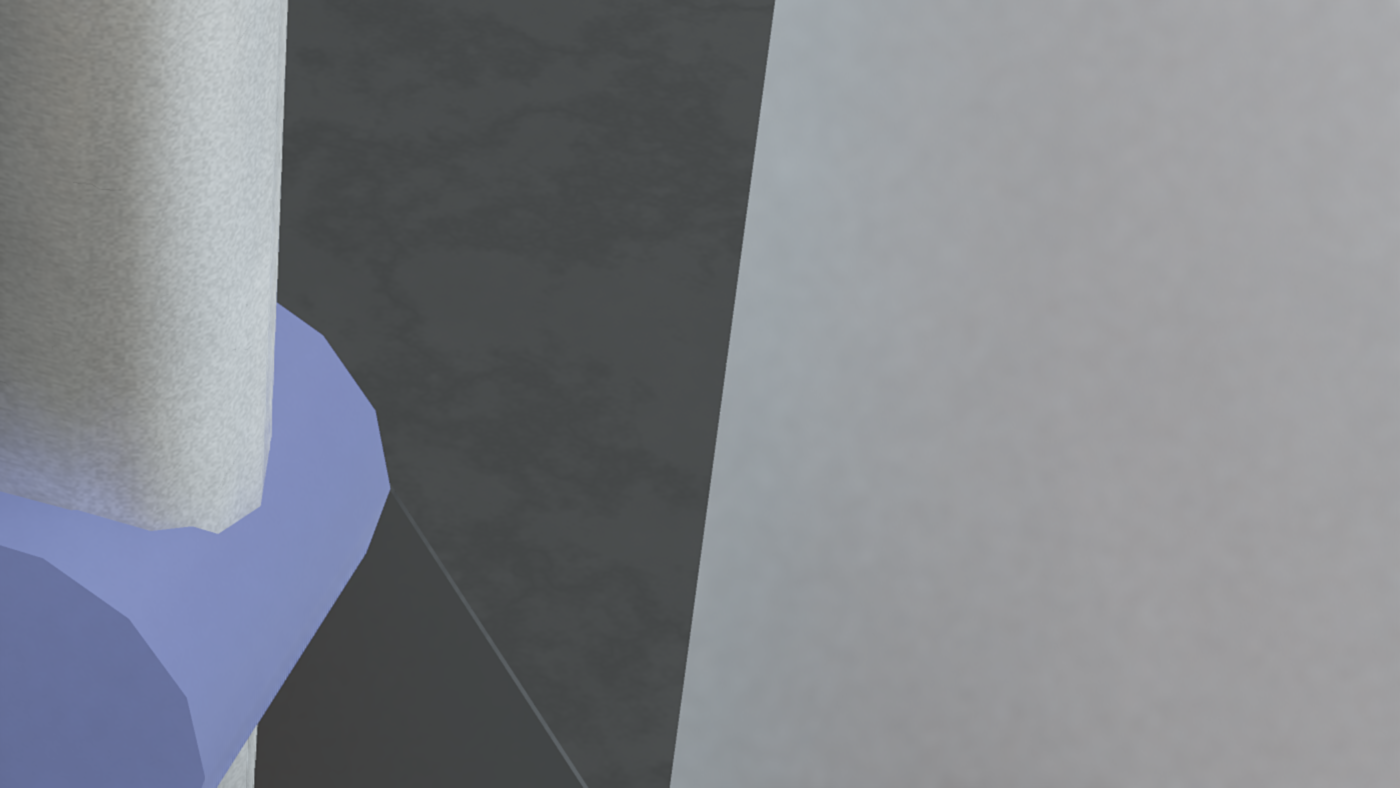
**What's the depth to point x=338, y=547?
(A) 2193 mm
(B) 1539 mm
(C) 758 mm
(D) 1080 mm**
C

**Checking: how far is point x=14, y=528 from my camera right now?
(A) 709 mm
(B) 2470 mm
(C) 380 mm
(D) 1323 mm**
A

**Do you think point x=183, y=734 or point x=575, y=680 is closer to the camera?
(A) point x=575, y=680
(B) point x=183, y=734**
B

